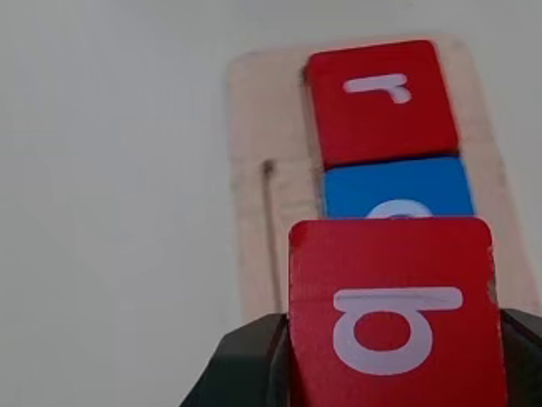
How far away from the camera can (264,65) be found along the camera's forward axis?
17.0 centimetres

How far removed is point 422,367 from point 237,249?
7.2 centimetres

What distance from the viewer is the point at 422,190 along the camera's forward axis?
13.6cm

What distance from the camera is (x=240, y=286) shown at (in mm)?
151

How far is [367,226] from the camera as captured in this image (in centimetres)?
10.1

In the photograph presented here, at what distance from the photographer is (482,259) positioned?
0.315 ft

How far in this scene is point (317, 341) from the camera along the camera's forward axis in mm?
94

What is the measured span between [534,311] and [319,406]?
74mm

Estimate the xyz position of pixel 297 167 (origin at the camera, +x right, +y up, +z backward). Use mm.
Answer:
(6, 8, -150)

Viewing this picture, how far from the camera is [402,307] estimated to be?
0.094m

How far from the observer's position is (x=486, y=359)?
0.089 metres

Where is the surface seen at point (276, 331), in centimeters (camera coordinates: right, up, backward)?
(0.1, -1.8, -9.2)

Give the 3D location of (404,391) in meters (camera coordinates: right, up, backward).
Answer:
(0.019, -0.026, -0.089)

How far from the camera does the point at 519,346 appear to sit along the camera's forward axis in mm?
85

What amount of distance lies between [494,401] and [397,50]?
91 millimetres
